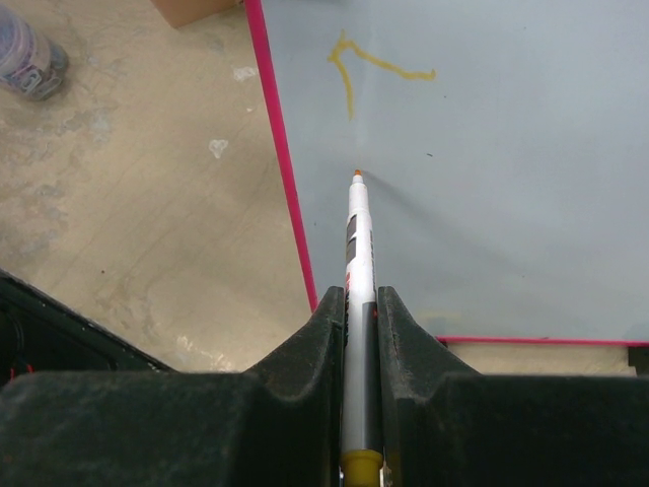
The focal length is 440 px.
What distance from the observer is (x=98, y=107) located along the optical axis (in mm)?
409

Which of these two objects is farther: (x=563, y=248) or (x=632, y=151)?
(x=563, y=248)

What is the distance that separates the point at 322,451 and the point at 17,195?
0.437 m

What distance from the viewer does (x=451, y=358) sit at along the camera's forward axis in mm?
85

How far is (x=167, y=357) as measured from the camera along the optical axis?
37.5cm

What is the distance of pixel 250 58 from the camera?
39.5 cm

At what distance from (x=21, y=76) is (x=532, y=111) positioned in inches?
15.85

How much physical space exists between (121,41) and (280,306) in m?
0.279

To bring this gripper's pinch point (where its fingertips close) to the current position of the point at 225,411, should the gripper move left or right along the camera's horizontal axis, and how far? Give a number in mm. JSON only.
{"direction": "left", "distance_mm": 21}

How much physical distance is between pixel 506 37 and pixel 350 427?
0.140 meters

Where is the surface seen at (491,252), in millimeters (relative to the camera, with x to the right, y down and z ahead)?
(94, 5, 240)

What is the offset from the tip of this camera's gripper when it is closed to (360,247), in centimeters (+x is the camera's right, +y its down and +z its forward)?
(0.0, -1.7, 1.0)

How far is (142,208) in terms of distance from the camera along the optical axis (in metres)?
0.393

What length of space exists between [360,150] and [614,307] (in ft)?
0.665

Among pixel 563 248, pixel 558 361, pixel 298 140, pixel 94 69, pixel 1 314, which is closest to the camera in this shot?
pixel 298 140

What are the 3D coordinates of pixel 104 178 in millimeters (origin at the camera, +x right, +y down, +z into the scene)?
(-189, -56, 401)

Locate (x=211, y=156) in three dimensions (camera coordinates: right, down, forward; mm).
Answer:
(-96, -74, 390)

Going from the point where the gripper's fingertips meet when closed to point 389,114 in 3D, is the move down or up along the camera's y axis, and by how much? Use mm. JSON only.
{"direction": "up", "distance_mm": 72}

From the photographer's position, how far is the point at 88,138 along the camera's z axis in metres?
0.407

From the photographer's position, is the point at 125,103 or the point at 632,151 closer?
the point at 632,151

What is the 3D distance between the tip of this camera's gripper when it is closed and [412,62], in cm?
9.0

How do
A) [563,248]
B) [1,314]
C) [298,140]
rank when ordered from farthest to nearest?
[1,314]
[563,248]
[298,140]

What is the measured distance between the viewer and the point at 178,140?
395 millimetres

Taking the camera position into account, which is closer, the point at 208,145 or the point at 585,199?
the point at 585,199

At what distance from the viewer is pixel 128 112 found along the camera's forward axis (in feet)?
1.328

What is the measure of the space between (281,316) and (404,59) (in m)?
0.248

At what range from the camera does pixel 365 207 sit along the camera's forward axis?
178mm
